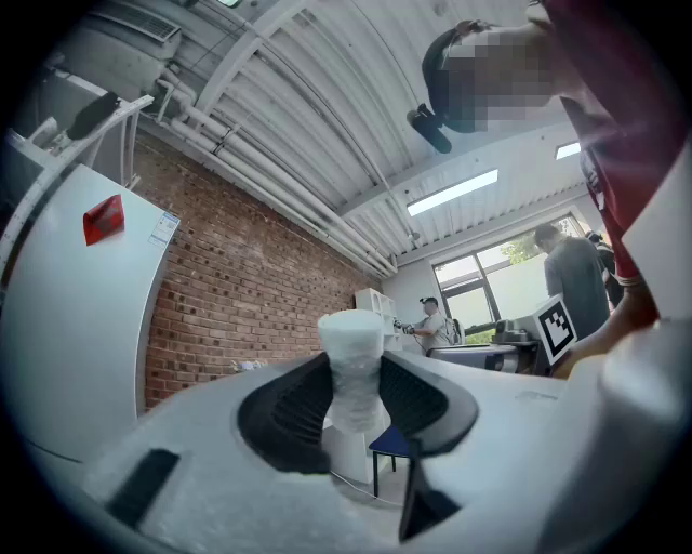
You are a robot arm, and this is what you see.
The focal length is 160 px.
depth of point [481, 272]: 2.72 m.
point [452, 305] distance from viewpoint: 2.90 m.
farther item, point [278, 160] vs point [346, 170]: Point [346, 170].
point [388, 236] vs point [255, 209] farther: Point [388, 236].
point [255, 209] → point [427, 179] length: 2.12 m.
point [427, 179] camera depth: 1.86 m.
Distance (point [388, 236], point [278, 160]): 2.13 m.
